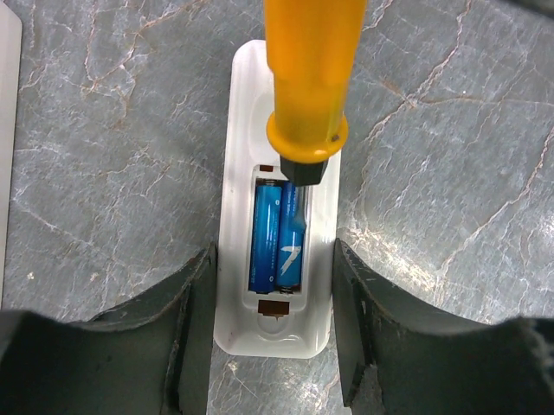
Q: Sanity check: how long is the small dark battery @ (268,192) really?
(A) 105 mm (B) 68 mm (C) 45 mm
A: C
